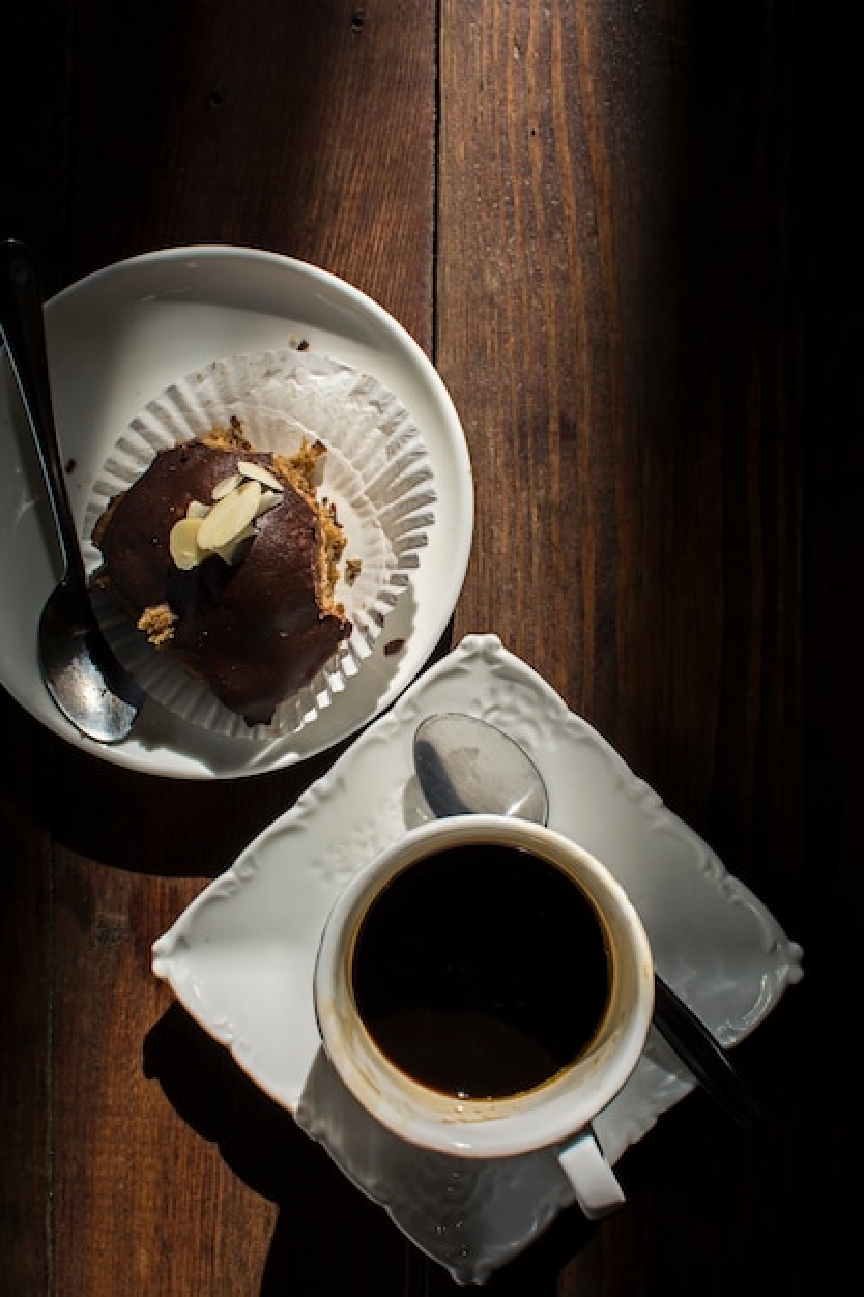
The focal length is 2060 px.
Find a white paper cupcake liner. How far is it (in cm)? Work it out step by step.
Pixel: (347, 475)
Edges: (218, 732), (330, 359)
Size in the image = √((330 − 218)² + (732 − 359)²) = 389 px
Real size ≈ 10.8 cm
Distance from the camera = focal length × real size / size in the image = 2060 × 10.8 / 389 = 57.2 cm
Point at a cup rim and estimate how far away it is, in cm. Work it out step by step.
Pixel: (487, 1113)
Edges: (338, 1072), (649, 943)
Size in the image = √((649 − 338)² + (1072 − 943)²) = 337 px
Real size ≈ 8.3 cm
Distance from the camera = focal length × real size / size in the image = 2060 × 8.3 / 337 = 50.7 cm
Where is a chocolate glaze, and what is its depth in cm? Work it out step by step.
Pixel: (220, 597)
Edges: (139, 479), (305, 682)
Size in the image = √((305 − 139)² + (682 − 479)²) = 262 px
Real size ≈ 6.9 cm
Distance from the camera = focal length × real size / size in the image = 2060 × 6.9 / 262 = 54.3 cm
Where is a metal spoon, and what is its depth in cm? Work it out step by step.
Pixel: (523, 792)
Edges: (432, 717), (755, 1119)
Size in the image = √((755 − 432)² + (1119 − 717)²) = 516 px
Real size ≈ 13.7 cm
Distance from the camera = focal length × real size / size in the image = 2060 × 13.7 / 516 = 54.7 cm
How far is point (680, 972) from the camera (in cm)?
54.6
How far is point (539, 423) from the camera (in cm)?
58.9
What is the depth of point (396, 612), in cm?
57.3
